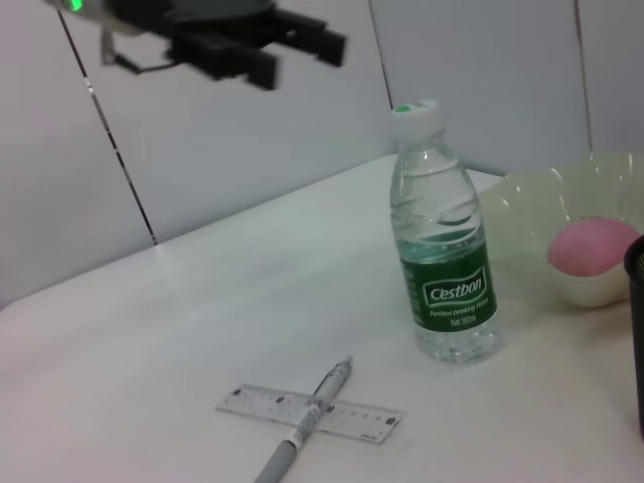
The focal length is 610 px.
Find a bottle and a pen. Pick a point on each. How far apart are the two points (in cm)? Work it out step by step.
Bottle: at (437, 221), depth: about 37.9 cm
Pen: at (285, 455), depth: about 37.1 cm
Gap in the image plane: about 17.0 cm
Depth gap = 37.9 - 37.1 = 0.8 cm
Straight-line distance = sqrt(gap in the image plane^2 + depth gap^2) = sqrt(17.0^2 + 0.8^2) = 17.0 cm
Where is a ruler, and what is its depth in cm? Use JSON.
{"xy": [365, 423], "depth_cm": 38.5}
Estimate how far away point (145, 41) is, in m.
0.763
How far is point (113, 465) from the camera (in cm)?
42.0
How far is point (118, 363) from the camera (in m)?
0.553
